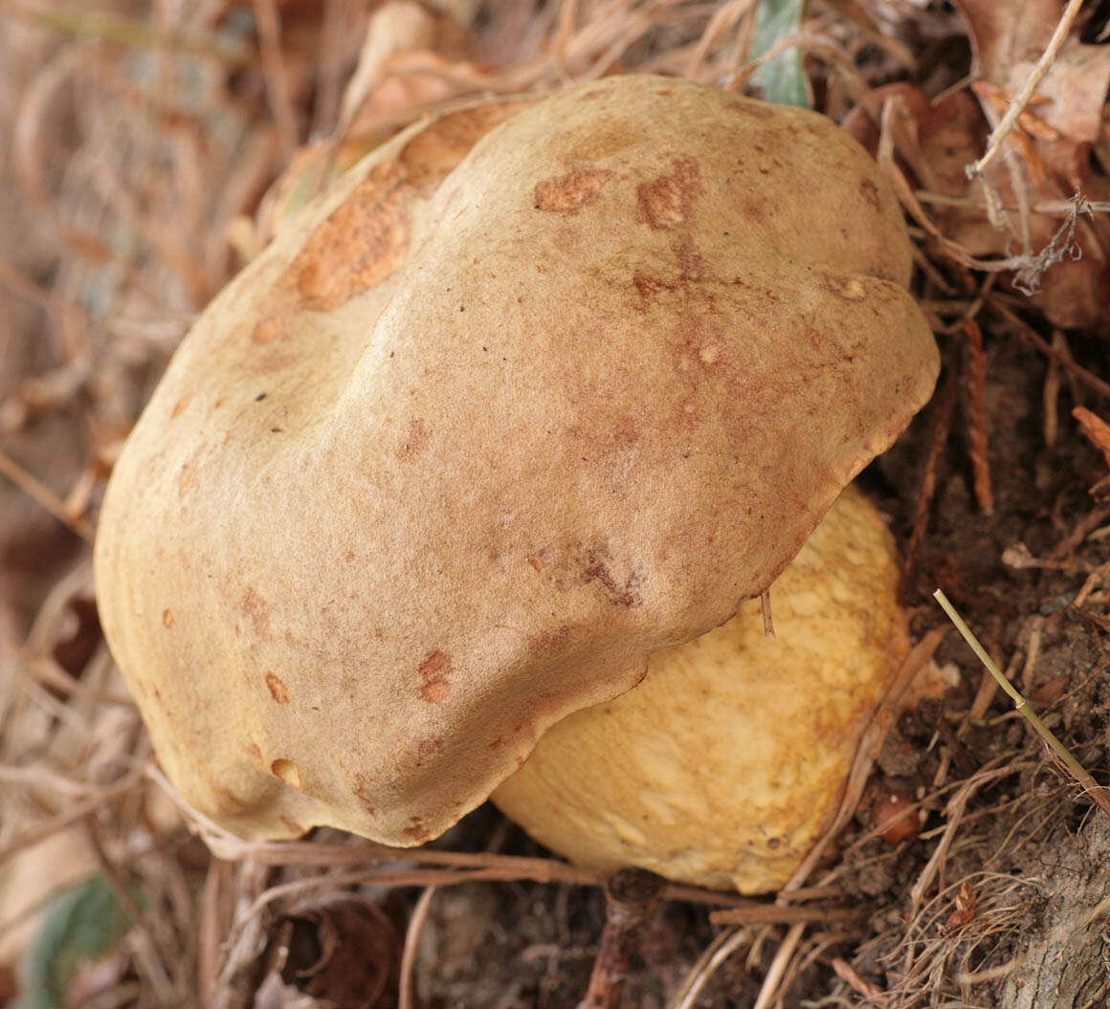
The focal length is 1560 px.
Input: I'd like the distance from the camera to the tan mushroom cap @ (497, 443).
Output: 148 mm.
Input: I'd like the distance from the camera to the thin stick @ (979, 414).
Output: 184 mm.
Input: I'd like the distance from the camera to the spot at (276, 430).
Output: 163 mm.
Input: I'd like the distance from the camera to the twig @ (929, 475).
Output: 184 mm.
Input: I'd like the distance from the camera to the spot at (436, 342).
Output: 152 mm.
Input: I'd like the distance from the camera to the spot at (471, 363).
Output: 150 mm.
